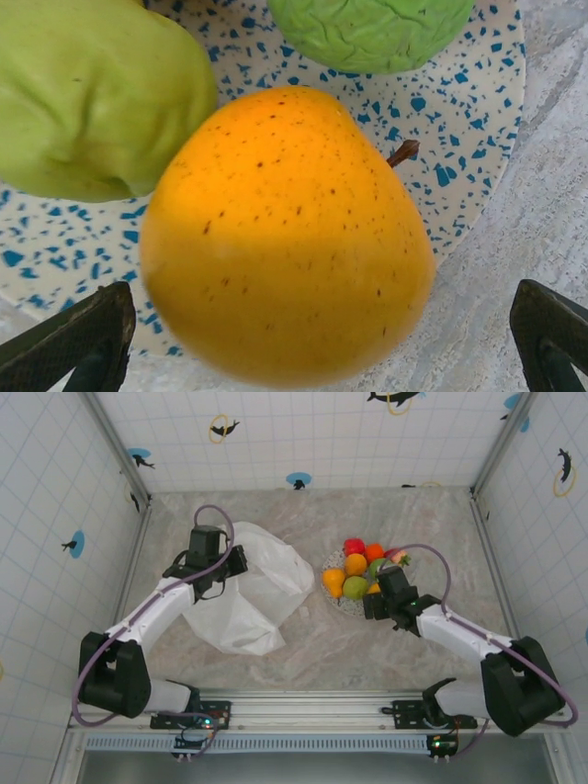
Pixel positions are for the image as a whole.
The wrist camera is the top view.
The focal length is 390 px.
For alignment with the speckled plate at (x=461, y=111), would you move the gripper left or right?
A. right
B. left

A.

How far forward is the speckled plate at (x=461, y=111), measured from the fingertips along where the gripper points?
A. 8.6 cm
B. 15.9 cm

A.

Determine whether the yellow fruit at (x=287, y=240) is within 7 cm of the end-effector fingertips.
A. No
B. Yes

B.

